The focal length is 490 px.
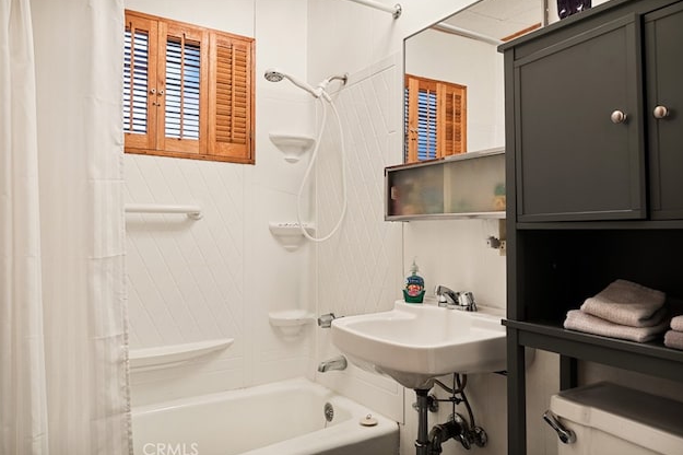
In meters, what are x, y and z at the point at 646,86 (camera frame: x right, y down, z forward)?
(0.63, -0.29, 1.02)

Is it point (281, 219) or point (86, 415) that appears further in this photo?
point (281, 219)

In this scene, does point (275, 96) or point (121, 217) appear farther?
point (275, 96)

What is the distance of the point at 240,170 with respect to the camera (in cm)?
265

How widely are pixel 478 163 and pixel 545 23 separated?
49 cm

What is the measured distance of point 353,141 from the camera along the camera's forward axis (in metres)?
2.48

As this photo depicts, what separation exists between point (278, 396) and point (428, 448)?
1.14 m

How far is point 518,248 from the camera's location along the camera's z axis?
1281 mm

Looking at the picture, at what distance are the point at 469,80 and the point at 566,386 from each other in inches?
43.1

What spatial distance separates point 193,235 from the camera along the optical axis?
252cm

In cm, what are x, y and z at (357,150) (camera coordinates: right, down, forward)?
(8, -38, 245)

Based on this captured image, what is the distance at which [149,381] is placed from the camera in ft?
7.83

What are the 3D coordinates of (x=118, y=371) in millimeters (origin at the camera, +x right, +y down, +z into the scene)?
(-617, 398, 1356)

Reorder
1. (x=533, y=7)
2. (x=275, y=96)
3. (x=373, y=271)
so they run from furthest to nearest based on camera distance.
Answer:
(x=275, y=96)
(x=373, y=271)
(x=533, y=7)

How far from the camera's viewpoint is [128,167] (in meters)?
2.36

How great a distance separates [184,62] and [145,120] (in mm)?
370

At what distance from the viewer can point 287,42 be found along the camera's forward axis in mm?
2826

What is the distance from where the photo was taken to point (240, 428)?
250 cm

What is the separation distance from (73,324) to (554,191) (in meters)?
1.29

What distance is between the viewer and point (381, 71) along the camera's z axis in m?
2.29

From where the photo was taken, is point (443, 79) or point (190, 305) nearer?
point (443, 79)

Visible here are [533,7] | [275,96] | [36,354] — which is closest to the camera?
[36,354]

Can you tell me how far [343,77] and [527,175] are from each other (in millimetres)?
1482
